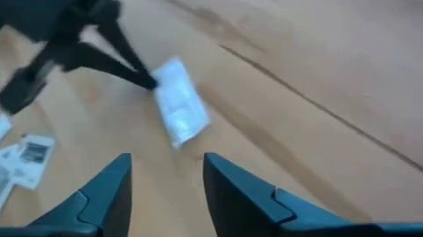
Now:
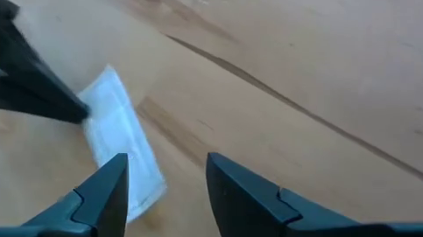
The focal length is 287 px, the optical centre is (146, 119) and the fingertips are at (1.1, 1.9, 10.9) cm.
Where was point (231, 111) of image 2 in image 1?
[261, 96]
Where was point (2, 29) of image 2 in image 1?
[110, 22]
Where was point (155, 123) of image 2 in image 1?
[208, 99]
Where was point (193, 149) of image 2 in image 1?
[233, 118]
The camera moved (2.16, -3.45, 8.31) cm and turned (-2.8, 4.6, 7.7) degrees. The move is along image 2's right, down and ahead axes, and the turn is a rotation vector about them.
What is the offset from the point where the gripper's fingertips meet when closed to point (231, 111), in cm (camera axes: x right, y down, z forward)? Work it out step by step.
In image 1: (261, 96)
Lens distortion: small
Corrected for the turn = (261, 96) rotated by (2.8, -4.6, -7.7) degrees = (231, 69)
Disparity in y = 69 - 111 = -42 px
Pixels from centre = 69 - 119 = -50 px
Depth = (focal length × move down - pixels from centre × move ahead) / disparity = (287 × (-3.45) - (-50) × 8.31) / (-42) = (-990.15 - (-415.5)) / (-42) = -574.65 / (-42) = 13.7 cm
Right of the camera = (x - centre x) × depth / focal length = (231 - 146) × 13.7 / 287 = 4.1 cm
Down from the camera = (y - centre y) × depth / focal length = (111 - 119) × 13.7 / 287 = -0.4 cm
From the fingertips = (right, down, depth) - fingertips = (4.1, -0.4, 13.7) - (1.1, 1.9, 10.9) = (3.0, -2.3, 2.8) cm
Between the fingers? no
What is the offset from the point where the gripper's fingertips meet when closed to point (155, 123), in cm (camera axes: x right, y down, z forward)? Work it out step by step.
In image 1: (208, 99)
Lens distortion: small
Corrected for the turn = (208, 99) rotated by (2.8, -4.6, -7.7) degrees = (180, 79)
Disparity in y = 79 - 123 = -44 px
Pixels from centre = 79 - 119 = -40 px
Depth = (focal length × move down - pixels from centre × move ahead) / disparity = (287 × (-3.45) - (-40) × 8.31) / (-44) = (-990.15 - (-332.4)) / (-44) = -657.75 / (-44) = 14.9 cm
Right of the camera = (x - centre x) × depth / focal length = (155 - 146) × 14.9 / 287 = 0.5 cm
Down from the camera = (y - centre y) × depth / focal length = (123 - 119) × 14.9 / 287 = 0.2 cm
From the fingertips = (right, down, depth) - fingertips = (0.5, 0.2, 14.9) - (1.1, 1.9, 10.9) = (-0.6, -1.7, 4.0) cm
Between the fingers? no
